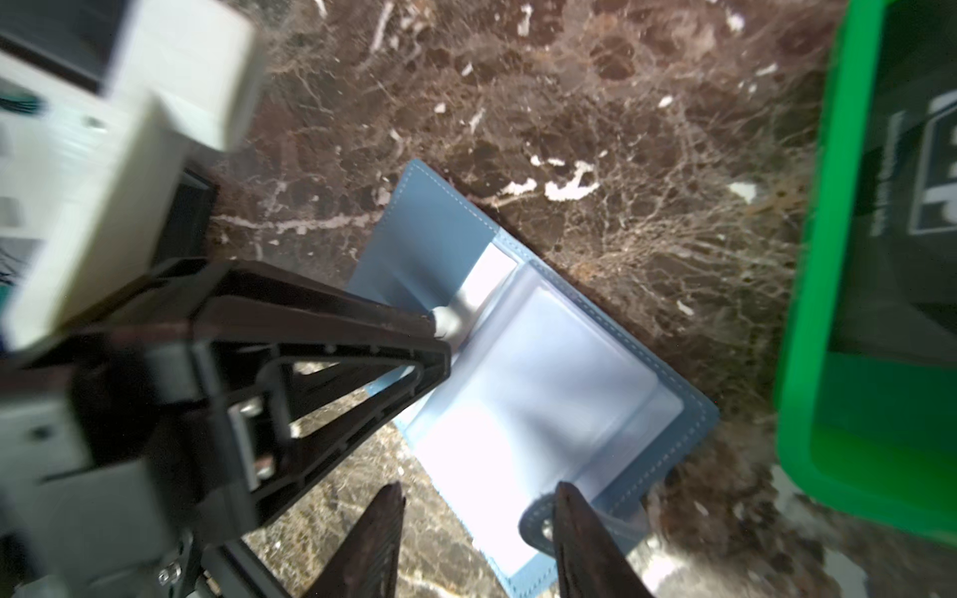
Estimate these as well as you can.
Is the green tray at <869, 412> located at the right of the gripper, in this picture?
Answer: Yes.
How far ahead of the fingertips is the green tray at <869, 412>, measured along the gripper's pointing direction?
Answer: The green tray at <869, 412> is 0.4 inches ahead.
